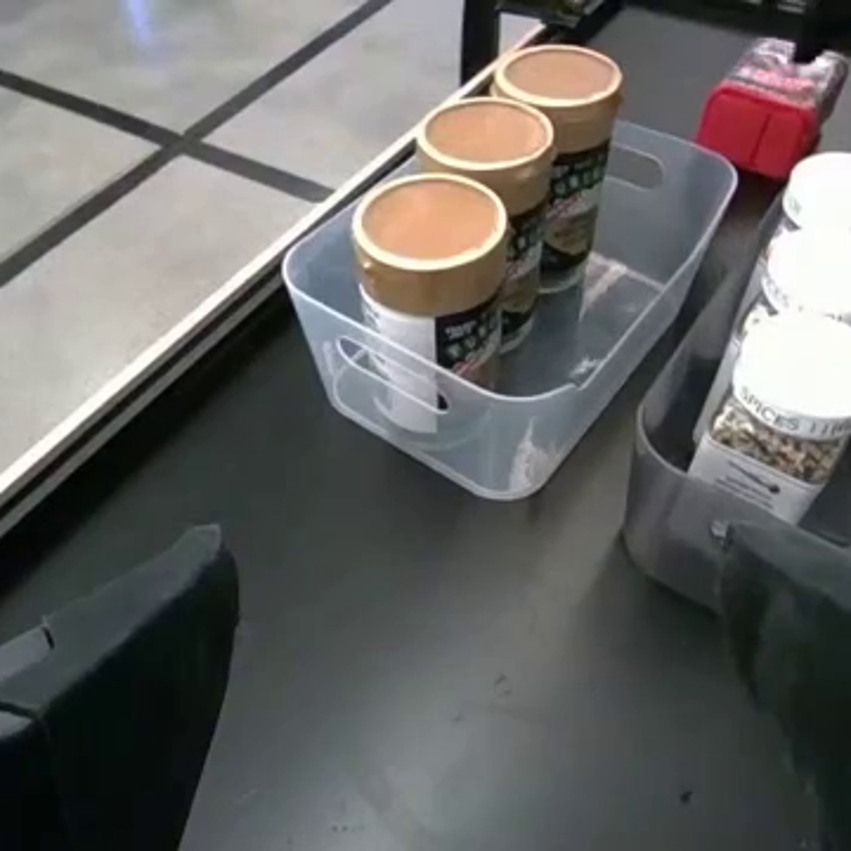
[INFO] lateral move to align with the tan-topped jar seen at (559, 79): 6 centimetres right
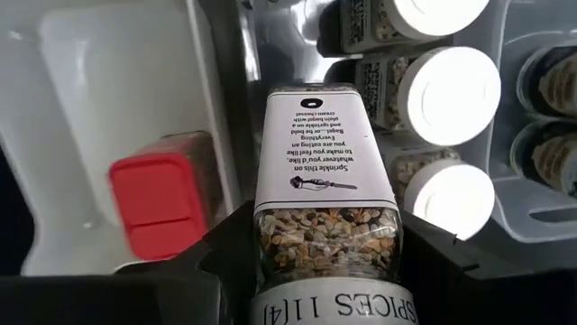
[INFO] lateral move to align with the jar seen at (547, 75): 18 centimetres right
